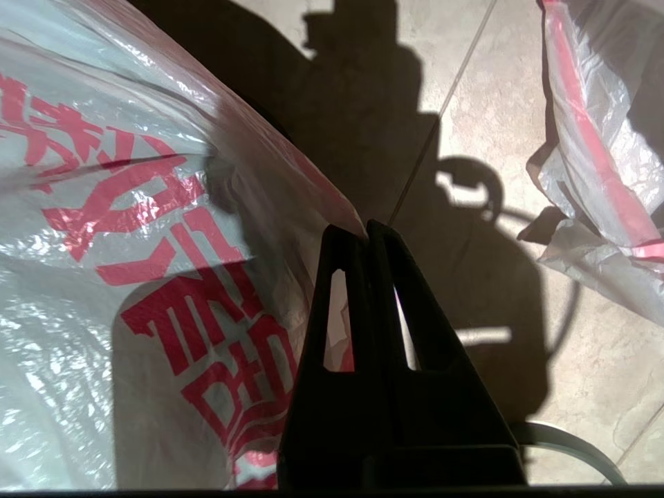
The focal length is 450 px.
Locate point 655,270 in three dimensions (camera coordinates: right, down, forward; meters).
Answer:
(0.197, 0.013, 0.270)

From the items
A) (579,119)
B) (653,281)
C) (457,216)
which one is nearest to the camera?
(653,281)

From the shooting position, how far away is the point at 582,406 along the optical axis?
0.42m

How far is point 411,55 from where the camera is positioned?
13.44 inches

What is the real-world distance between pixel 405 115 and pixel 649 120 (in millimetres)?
184

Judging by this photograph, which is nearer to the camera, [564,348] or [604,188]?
[604,188]

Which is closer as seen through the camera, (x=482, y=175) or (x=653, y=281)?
(x=653, y=281)

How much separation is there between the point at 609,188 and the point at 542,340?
0.523 ft

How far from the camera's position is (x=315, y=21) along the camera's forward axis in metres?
0.34

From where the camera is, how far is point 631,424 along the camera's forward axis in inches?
16.50

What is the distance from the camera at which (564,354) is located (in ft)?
1.32

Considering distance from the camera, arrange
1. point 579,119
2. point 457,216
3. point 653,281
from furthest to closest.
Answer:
1. point 457,216
2. point 579,119
3. point 653,281

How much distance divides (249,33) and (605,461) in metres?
0.51

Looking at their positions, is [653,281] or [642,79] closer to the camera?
[653,281]

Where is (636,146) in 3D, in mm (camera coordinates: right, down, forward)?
(236, -79, 344)

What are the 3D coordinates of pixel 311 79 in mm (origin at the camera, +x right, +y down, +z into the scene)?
(-17, -134, 352)

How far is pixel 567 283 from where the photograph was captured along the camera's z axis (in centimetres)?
38.3

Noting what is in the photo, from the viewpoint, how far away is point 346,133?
0.36m

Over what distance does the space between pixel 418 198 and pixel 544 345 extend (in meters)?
0.18

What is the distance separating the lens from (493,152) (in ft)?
1.17

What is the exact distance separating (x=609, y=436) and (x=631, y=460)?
3.8 centimetres

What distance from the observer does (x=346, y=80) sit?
350mm

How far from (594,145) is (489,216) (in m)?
0.09
